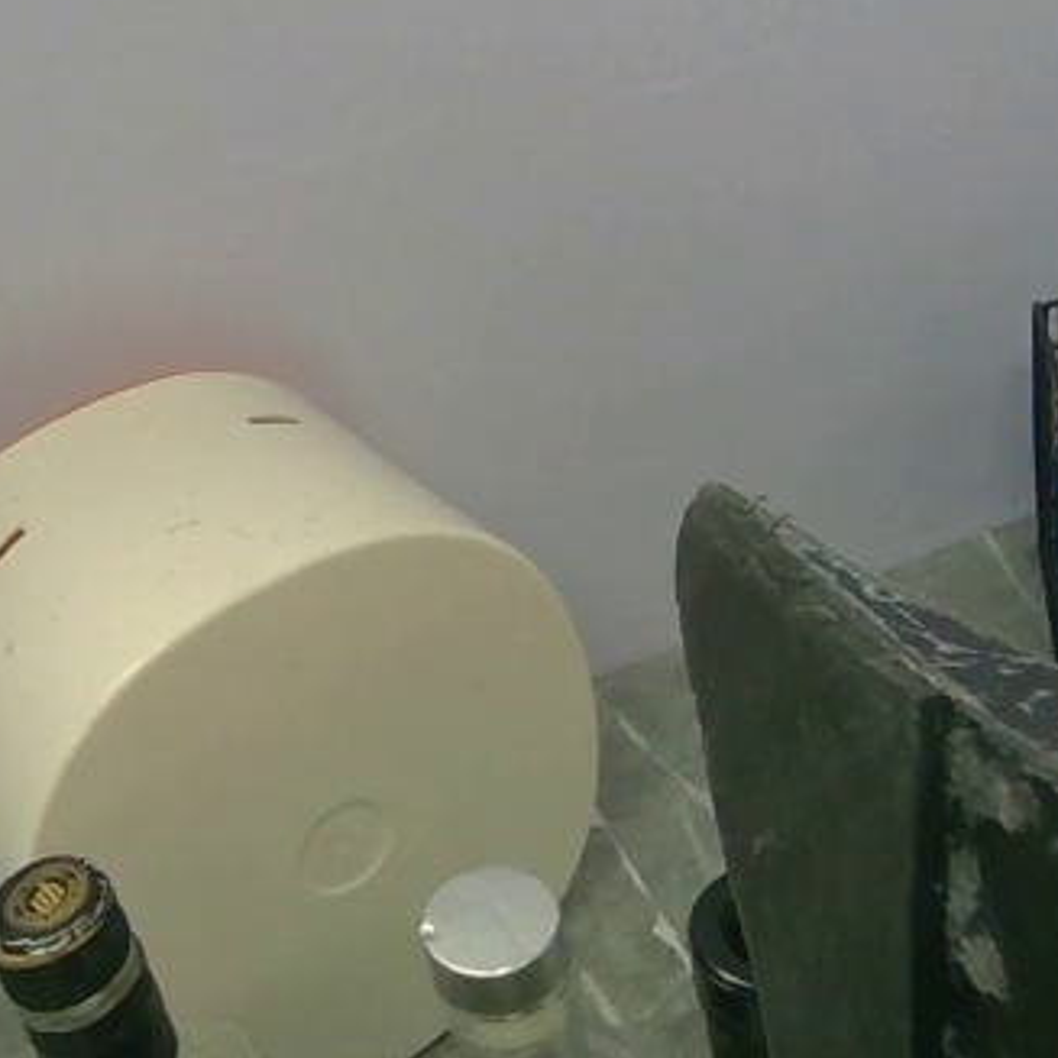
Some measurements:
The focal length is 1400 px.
If this camera image were flipped horizontally twice, which side of the small black-capped bottle at (66,949) would the silver cap at (493,933) be on: left or right?
Answer:
right
Gust hitting the small black-capped bottle at (66,949) on its centre-facing side: would it move right or left in the photo?
Answer:
left
